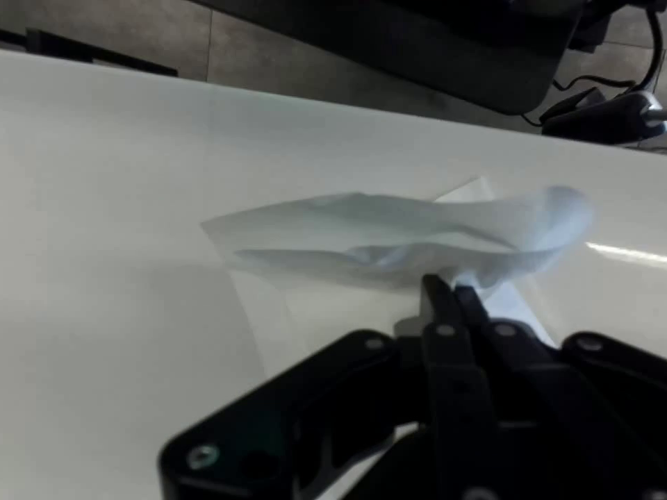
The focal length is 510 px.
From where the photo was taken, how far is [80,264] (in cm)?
29.4

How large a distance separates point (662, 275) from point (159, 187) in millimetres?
262

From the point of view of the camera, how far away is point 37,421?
32.1 centimetres

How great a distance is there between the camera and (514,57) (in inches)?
12.92

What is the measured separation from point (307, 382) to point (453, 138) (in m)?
0.18

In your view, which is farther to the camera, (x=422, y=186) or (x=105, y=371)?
(x=105, y=371)

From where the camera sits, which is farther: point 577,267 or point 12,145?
point 12,145

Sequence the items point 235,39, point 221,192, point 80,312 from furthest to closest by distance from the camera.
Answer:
point 235,39 > point 80,312 > point 221,192

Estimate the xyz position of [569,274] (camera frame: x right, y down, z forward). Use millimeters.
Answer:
(119, 12, 254)

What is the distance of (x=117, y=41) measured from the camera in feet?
3.83

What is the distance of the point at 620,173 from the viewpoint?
241 mm

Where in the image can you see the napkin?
(348, 216)

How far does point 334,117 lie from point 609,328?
0.18m

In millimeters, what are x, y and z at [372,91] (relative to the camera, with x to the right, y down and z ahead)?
(84, -345, 1106)

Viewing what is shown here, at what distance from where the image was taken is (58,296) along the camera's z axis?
30.0 cm

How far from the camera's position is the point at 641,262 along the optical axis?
24.7 cm

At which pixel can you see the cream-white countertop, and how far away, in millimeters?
(42, 278), 299 millimeters

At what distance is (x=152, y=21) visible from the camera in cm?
114.8
